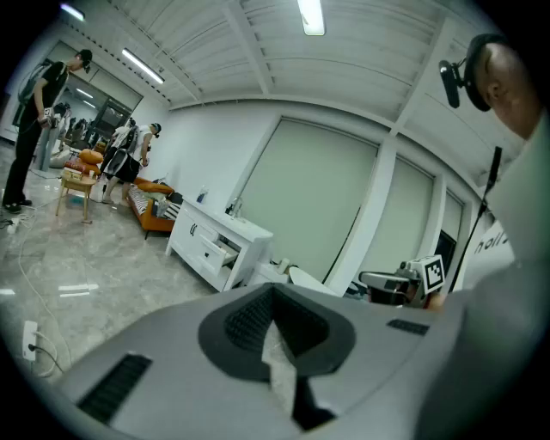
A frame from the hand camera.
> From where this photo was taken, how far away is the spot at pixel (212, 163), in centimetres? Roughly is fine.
190 centimetres
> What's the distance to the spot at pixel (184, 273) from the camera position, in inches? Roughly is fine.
48 inches
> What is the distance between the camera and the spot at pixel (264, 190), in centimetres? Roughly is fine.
179 centimetres
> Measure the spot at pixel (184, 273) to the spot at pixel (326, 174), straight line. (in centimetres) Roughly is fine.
212 centimetres
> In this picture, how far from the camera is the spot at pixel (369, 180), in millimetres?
1437 millimetres
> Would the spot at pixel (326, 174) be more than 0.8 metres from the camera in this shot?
yes
